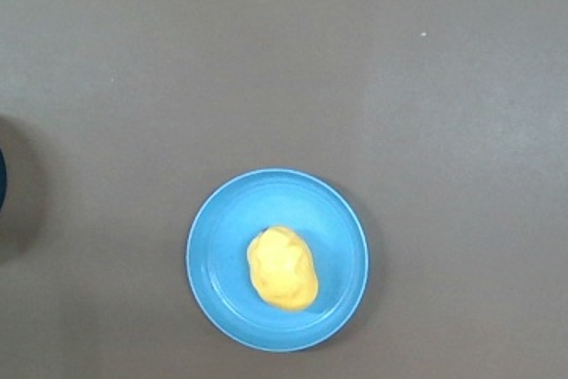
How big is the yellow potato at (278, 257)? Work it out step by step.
Actual size ≈ 9.1 cm
Edge pixels: (271, 226), (292, 310)
Size in pixels = sqrt((292 - 271)^2 + (310 - 226)^2) = 87 px
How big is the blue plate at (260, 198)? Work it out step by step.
Actual size ≈ 19.9 cm
Edge pixels: (276, 169), (276, 351)
Size in pixels = 351 - 169 = 182 px
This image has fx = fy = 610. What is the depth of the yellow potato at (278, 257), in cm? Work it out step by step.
Depth = focal length * actual size / size in pixels = 610 * 9.1 / 87 = 63.8 cm
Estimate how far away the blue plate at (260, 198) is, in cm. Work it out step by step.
Depth = focal length * actual size / size in pixels = 610 * 19.9 / 182 = 66.7 cm
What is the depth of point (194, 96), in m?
0.666
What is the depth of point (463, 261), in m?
0.657
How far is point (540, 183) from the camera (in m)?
0.639
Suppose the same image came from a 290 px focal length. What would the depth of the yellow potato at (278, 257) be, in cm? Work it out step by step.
Depth = focal length * actual size / size in pixels = 290 * 9.1 / 87 = 30.3 cm
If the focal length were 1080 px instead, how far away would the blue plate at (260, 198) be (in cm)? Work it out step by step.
Depth = focal length * actual size / size in pixels = 1080 * 19.9 / 182 = 118.1 cm
